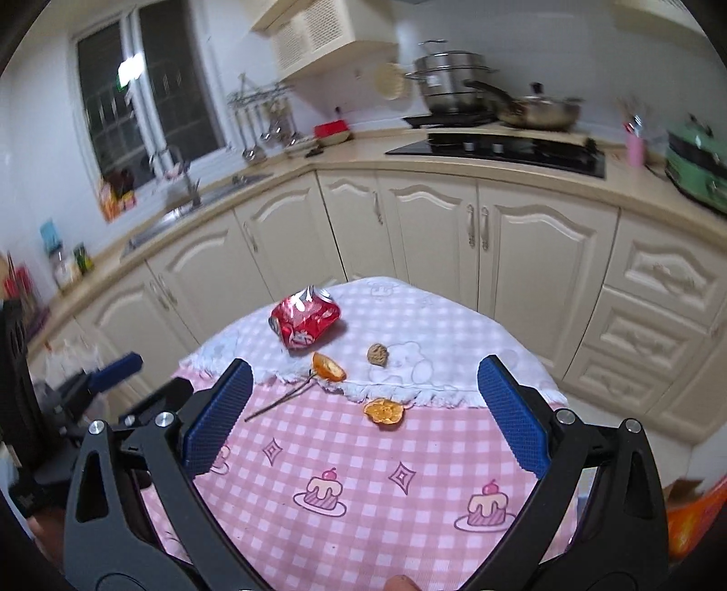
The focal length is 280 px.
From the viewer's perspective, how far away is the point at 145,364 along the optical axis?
91.9cm

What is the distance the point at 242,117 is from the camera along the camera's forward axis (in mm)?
1412

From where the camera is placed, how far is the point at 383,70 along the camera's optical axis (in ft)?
3.987

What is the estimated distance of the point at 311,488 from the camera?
0.712 feet

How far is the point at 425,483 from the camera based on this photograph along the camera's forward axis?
7.97 inches

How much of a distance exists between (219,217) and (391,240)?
28.39 inches

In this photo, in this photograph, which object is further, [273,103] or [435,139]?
[273,103]

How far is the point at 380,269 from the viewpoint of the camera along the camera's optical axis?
1.317 meters

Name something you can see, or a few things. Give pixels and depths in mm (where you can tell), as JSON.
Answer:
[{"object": "white fringed cloth", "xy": [436, 337], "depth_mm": 347}, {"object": "wok", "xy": [539, 112], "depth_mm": 585}, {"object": "beige countertop", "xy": [364, 150]}]

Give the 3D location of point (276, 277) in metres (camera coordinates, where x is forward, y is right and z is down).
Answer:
(1.293, -0.427, -0.011)

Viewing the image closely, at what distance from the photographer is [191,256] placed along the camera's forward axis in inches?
38.62

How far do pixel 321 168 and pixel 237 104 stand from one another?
830 millimetres

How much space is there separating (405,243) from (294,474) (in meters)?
0.946

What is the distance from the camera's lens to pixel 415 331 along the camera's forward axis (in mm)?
365

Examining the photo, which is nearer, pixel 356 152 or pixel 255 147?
pixel 356 152

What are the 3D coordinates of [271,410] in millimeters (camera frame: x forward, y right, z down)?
(304, -115, 160)

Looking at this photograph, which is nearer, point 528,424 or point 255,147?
point 528,424

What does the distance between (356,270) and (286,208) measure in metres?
0.493
